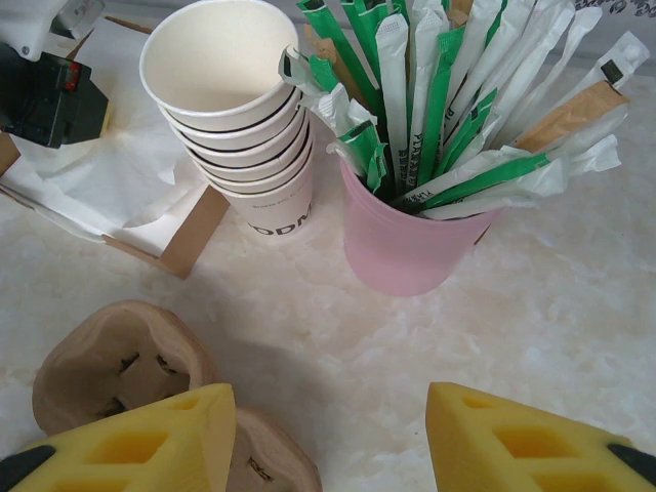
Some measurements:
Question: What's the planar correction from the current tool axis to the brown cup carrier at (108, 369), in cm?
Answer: It's 16.9 centimeters to the left and 14.4 centimeters down.

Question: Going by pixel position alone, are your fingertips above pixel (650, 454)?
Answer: Yes.

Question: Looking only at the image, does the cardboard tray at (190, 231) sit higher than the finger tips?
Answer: Yes.

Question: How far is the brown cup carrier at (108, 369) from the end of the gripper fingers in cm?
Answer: Around 28.0 centimeters, I'd say.

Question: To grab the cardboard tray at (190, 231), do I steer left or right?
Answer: That's left.

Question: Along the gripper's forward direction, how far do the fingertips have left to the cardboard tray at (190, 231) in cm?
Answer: 25.3 centimeters from the fingertips.

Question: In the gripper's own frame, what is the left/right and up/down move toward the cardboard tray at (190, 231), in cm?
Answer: The sideways and vertical offset from the gripper's axis to the cardboard tray at (190, 231) is 11.9 centimeters to the left and 6.4 centimeters down.

